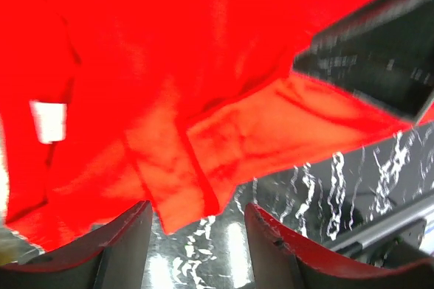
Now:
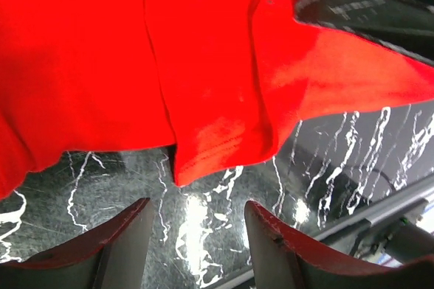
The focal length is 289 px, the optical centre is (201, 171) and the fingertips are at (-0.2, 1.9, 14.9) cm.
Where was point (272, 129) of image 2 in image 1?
[215, 194]
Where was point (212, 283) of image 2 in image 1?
out of view
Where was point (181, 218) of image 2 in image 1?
[174, 255]
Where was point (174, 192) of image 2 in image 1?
[165, 238]
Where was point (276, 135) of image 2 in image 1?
[218, 197]
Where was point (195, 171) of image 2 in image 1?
[175, 223]
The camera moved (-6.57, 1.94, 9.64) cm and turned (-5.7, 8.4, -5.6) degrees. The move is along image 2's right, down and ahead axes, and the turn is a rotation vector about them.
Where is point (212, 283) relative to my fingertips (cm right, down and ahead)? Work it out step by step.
Match in image 1: out of view, so can't triangulate
Depth ≈ 26.7 cm
Right of the camera = (x - centre x) × depth / focal length = (212 - 201) × 26.7 / 289 = 1.0 cm
Down from the camera = (y - centre y) × depth / focal length = (283 - 171) × 26.7 / 289 = 10.3 cm
Offset = (right, down, depth) - fingertips = (1.0, 10.3, 26.7) - (-0.2, 1.9, 14.9) = (1.2, 8.4, 11.8) cm
If I closed now, would that point be between the fingertips? no
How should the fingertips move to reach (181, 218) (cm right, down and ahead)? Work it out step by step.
Match in image 1: (174, 255)
Lens distortion: small
With the camera's turn undone = (174, 255) rotated by (5.7, -8.4, 5.6) degrees = (125, 221)
Parallax in x = 125 - 181 = -56 px
Pixels from centre = 125 - 201 = -76 px
Depth = (focal length × move right - pixels from centre × move ahead) / parallax = (289 × (-6.57) - (-76) × 9.64) / (-56) = (-1898.73 - (-732.64)) / (-56) = -1166.09 / (-56) = 20.8 cm
Right of the camera = (x - centre x) × depth / focal length = (181 - 201) × 20.8 / 289 = -1.4 cm
Down from the camera = (y - centre y) × depth / focal length = (218 - 171) × 20.8 / 289 = 3.4 cm
Offset = (right, down, depth) - fingertips = (-1.4, 3.4, 20.8) - (-0.2, 1.9, 14.9) = (-1.2, 1.5, 5.9) cm
If I closed now, would that point be between the fingertips? no
